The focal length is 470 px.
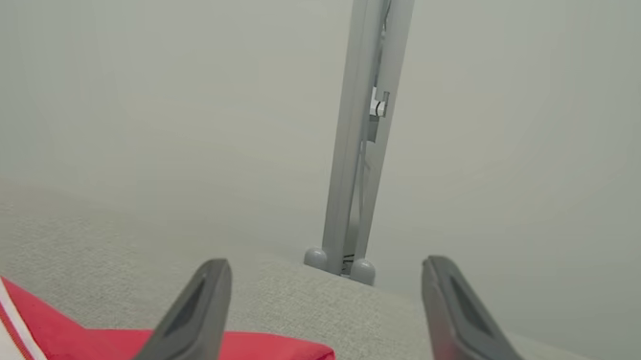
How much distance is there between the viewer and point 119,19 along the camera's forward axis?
31.06 inches

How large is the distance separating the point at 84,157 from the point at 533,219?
780mm

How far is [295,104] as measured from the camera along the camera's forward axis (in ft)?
2.296

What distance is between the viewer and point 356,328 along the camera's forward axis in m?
0.350

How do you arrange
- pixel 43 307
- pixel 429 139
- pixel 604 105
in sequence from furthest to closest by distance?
pixel 429 139, pixel 604 105, pixel 43 307

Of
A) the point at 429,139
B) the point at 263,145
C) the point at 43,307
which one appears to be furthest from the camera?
the point at 263,145

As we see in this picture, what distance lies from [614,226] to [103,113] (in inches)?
31.87

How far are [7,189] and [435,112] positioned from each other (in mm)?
522

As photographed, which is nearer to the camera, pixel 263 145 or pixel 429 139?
pixel 429 139

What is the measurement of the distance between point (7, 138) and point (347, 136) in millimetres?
743

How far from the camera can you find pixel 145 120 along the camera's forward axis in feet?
2.681

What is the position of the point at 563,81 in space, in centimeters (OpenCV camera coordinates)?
(28.1, -11.3, 56.1)

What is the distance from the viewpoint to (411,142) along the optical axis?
653mm

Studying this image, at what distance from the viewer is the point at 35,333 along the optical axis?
20.9cm

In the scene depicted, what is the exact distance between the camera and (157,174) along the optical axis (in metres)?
0.837

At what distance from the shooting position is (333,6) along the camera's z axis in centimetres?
64.6

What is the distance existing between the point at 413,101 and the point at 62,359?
0.528 metres

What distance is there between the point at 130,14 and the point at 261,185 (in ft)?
1.112

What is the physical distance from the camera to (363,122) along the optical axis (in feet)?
2.217

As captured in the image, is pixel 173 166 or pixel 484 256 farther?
pixel 173 166

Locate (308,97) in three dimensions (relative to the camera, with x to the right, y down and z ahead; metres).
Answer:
(-0.019, -0.116, 0.690)

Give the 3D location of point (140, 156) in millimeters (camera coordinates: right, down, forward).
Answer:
(-318, -40, 843)

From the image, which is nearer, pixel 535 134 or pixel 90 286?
pixel 90 286
